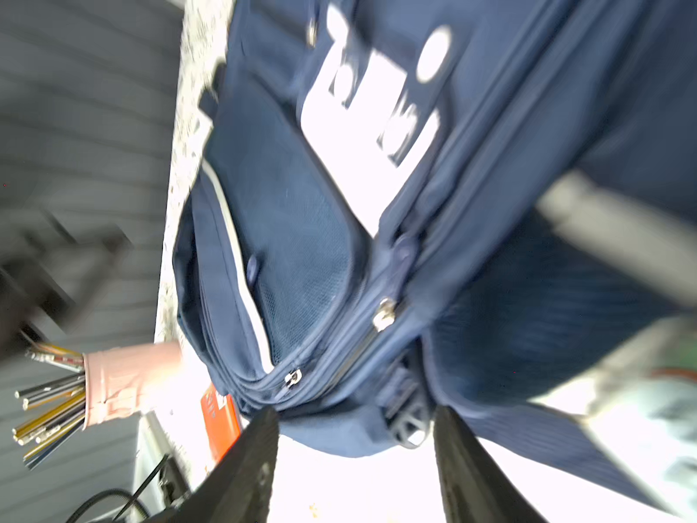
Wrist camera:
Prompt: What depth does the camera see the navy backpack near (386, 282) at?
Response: 13.7 centimeters

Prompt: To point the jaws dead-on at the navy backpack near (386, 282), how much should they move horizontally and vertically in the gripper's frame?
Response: 1.0 centimeters to the right, 1.7 centimeters up

